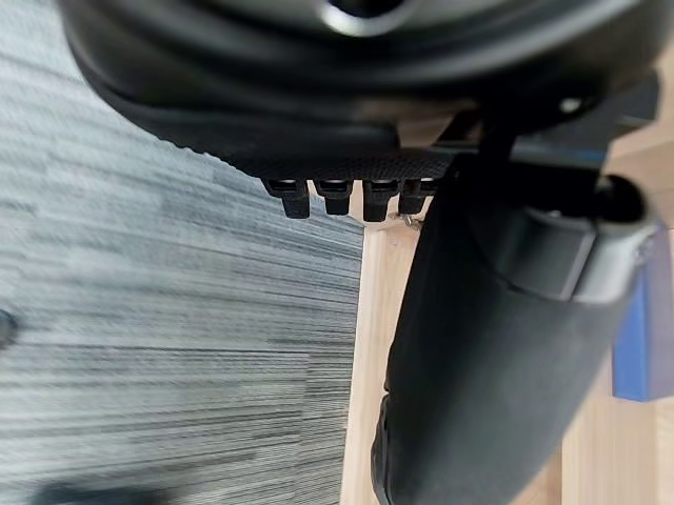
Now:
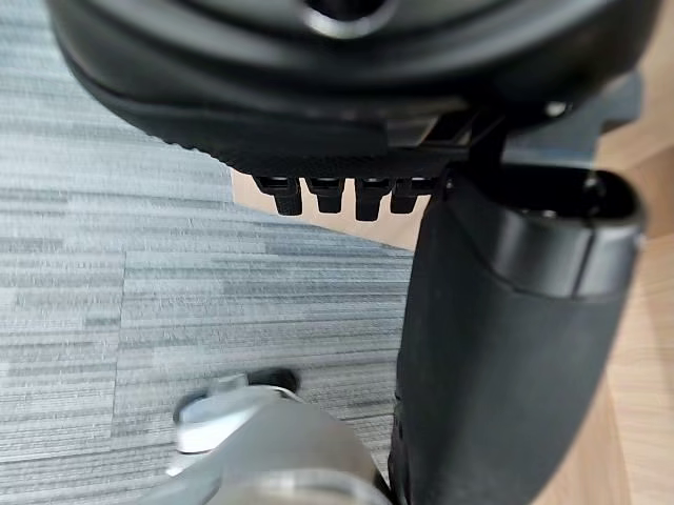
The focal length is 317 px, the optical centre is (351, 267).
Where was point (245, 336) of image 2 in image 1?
[177, 257]
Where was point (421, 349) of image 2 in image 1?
on the gripper
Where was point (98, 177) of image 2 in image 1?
[36, 43]
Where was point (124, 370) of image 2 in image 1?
[34, 263]
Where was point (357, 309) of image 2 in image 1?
[291, 257]
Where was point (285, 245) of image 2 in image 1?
[234, 179]
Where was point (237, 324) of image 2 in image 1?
[170, 243]
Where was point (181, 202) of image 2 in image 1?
hidden
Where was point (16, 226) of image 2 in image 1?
out of view
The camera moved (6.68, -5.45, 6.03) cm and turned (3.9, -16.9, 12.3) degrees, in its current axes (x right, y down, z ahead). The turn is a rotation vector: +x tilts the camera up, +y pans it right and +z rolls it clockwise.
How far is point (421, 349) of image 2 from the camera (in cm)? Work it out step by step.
Match in image 1: it moves with the camera, so can't triangulate
Depth by eye ≈ 6.2 cm
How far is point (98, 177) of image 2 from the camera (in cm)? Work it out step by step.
Match in image 1: (36, 43)
Lens distortion: too large to triangulate
Depth by eye ≈ 57.4 cm
